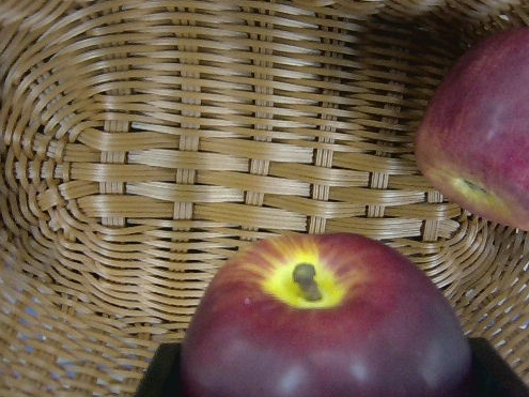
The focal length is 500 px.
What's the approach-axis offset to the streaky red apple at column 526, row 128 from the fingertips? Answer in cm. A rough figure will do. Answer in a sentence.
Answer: Ignoring sideways offset, the streaky red apple at column 526, row 128 is ahead of the fingertips along the approach axis by 3 cm.
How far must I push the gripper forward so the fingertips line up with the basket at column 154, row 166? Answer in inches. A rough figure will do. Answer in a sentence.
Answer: The axial distance from the jaws to the basket at column 154, row 166 is 3 in.
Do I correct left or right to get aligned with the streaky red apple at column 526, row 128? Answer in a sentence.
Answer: The streaky red apple at column 526, row 128 lies to the gripper's right.
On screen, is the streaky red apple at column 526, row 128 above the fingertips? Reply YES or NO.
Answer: YES.
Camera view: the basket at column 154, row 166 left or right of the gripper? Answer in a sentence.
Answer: To line up with the basket at column 154, row 166, the gripper must shift left.
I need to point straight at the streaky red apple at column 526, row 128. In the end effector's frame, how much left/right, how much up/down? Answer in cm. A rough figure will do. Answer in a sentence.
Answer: The gripper should go 8 cm to the right and 7 cm up.
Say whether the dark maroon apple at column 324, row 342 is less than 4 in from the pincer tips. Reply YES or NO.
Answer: YES
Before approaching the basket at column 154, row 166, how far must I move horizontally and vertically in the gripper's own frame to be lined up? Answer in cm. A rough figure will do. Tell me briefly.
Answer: You'd move 7 cm to the left and 6 cm up.
